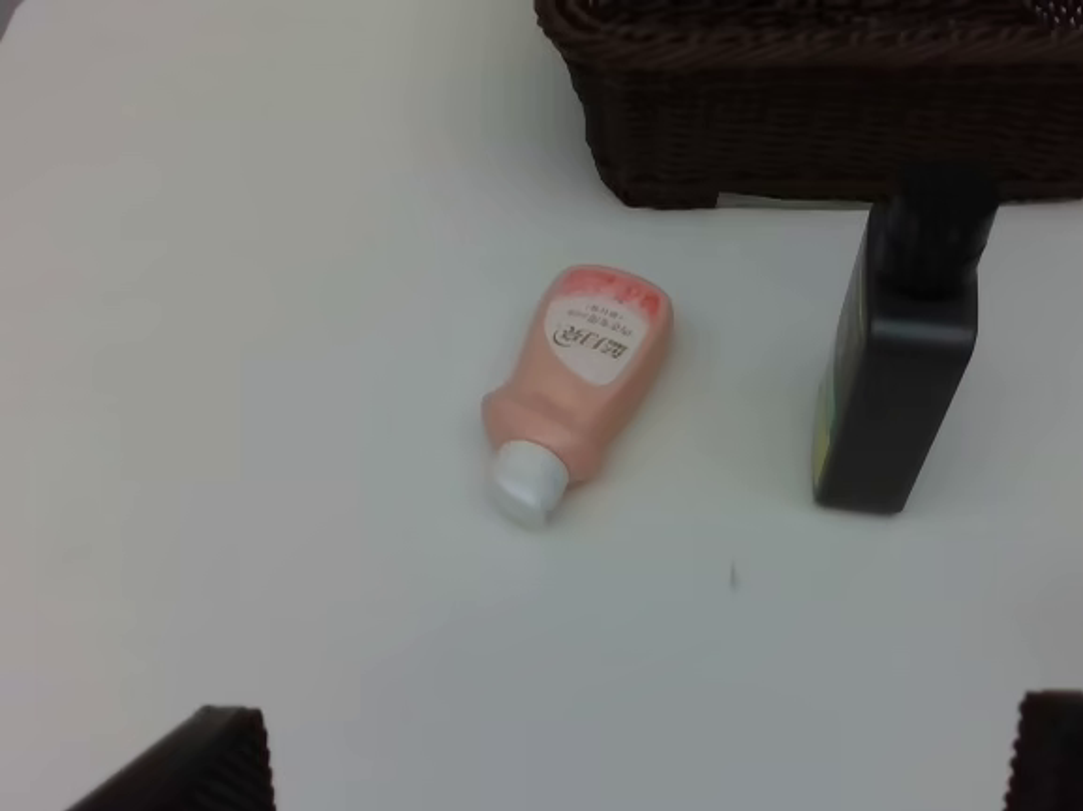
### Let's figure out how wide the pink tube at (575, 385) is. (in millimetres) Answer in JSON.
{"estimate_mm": 48}

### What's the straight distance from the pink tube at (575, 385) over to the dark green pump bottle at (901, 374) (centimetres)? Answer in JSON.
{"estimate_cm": 12.5}

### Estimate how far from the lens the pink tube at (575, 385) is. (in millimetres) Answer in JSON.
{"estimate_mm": 427}

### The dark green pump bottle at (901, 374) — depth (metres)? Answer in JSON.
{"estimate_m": 0.358}

